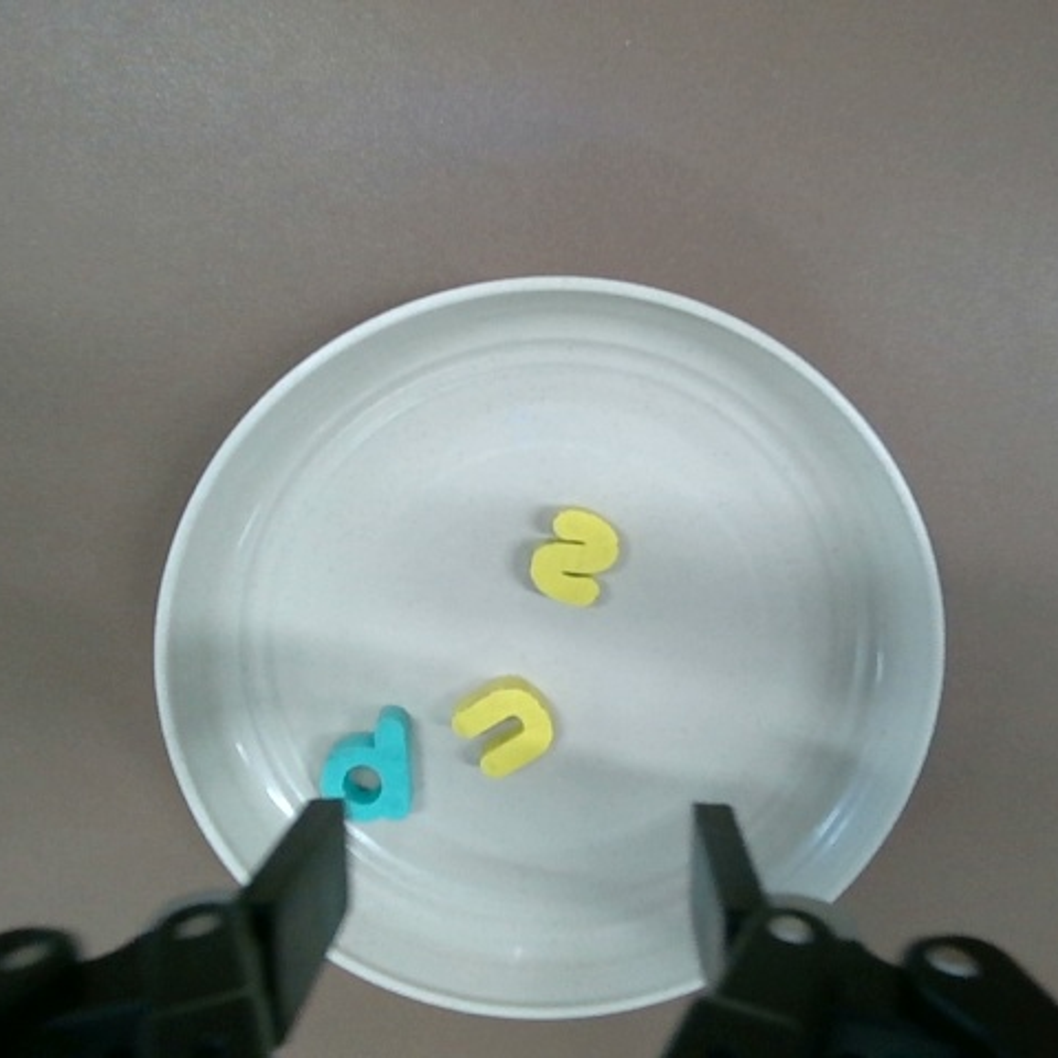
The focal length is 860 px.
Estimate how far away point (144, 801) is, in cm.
24.3
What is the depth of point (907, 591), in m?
0.22
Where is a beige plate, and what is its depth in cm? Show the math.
Location: (752, 441)
Opposite edges: (221, 858), (871, 431)
Apparent size = √((871 - 221)² + (858 - 431)²) = 778 px
Actual size ≈ 19.6 cm
Distance from the camera = focal length × actual size / apparent size = 860 × 19.6 / 778 = 21.7 cm
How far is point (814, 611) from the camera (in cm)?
23.5
